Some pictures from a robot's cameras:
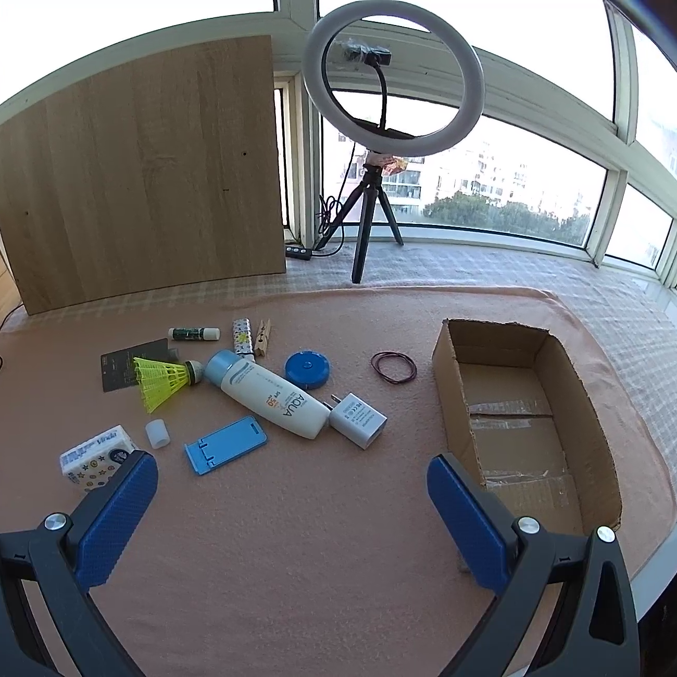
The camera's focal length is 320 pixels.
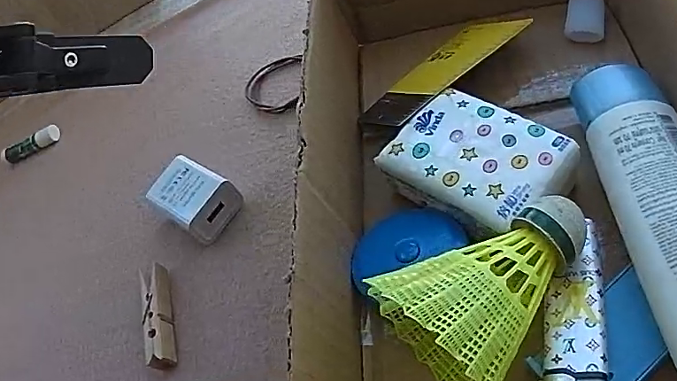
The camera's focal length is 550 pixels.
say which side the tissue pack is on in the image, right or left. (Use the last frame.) right
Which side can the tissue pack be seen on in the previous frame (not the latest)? left
